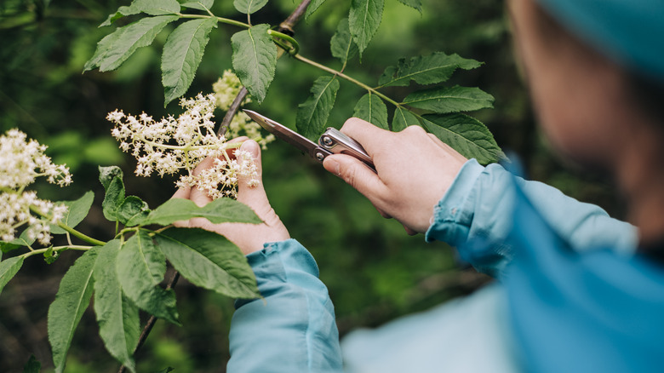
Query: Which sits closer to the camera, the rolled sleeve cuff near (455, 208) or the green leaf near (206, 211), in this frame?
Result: green leaf
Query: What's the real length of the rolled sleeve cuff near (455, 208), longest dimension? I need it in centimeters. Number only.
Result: 8.9
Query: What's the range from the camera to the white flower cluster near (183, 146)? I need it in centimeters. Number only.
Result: 64.0
